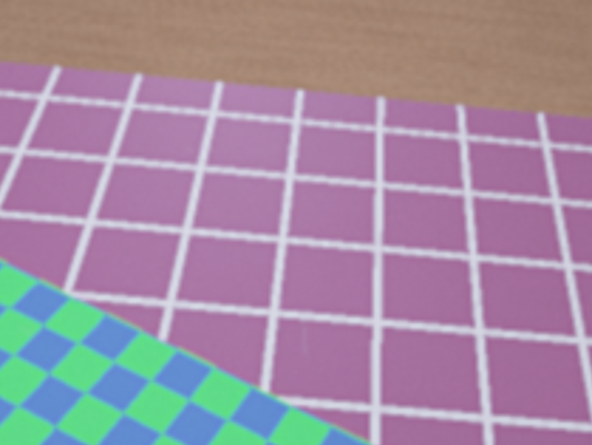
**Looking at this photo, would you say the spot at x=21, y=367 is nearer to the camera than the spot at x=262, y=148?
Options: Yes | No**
Yes

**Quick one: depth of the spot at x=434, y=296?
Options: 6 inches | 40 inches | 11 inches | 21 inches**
11 inches

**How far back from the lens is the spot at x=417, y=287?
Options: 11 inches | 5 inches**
11 inches

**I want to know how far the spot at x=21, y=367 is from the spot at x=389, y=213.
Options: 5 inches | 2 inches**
5 inches

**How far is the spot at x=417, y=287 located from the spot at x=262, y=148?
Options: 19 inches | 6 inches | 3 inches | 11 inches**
3 inches

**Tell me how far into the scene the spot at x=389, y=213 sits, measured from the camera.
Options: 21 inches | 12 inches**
12 inches

